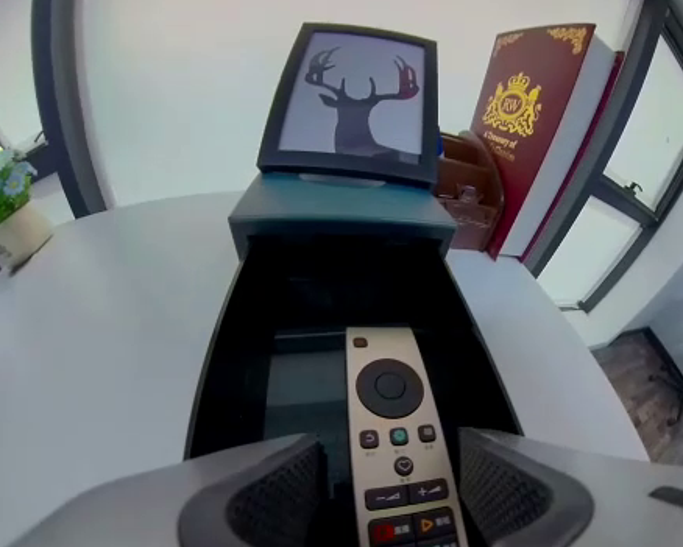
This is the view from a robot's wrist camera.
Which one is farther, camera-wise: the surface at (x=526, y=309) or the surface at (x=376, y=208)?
That would be the surface at (x=526, y=309).

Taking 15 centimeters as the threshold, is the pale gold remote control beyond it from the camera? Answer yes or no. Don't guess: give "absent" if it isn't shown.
No.

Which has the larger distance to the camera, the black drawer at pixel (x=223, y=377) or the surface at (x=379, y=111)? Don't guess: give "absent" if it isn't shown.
The surface at (x=379, y=111), by depth.

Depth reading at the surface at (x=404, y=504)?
It's 6.8 centimeters away.

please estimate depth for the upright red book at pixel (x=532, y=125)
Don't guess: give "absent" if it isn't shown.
It's 17.7 centimeters away.

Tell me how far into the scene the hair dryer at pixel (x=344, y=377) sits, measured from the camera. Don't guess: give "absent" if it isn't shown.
absent

